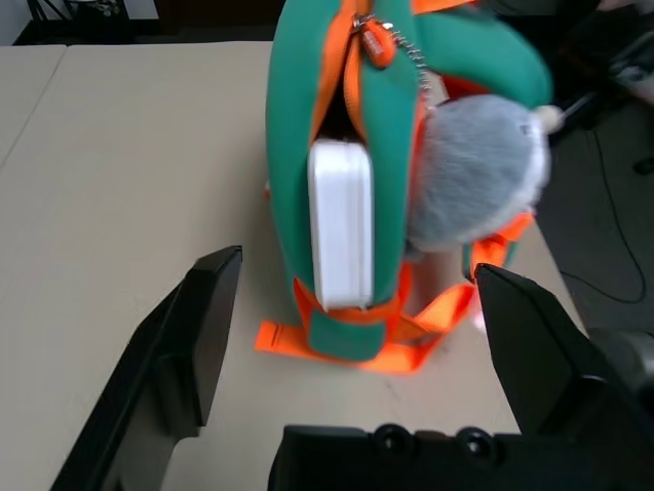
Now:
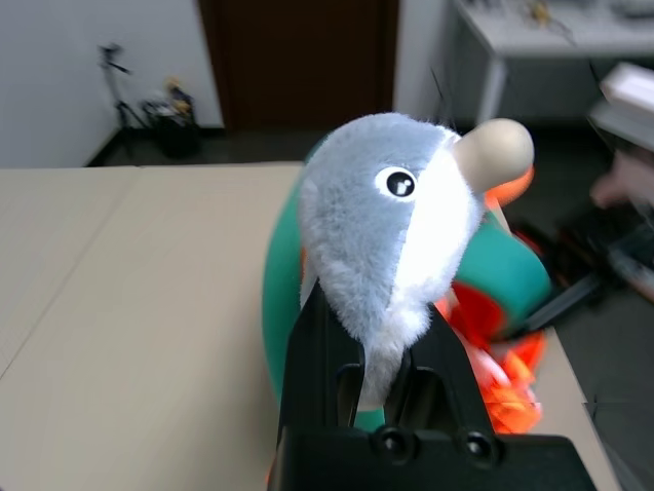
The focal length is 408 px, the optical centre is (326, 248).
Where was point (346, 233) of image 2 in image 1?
moved
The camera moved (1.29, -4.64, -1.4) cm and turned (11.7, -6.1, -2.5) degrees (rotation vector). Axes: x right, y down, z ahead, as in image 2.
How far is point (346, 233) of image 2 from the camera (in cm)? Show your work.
In image 1: it moved, so can't triangulate
Depth by eye ~ 9.9 cm
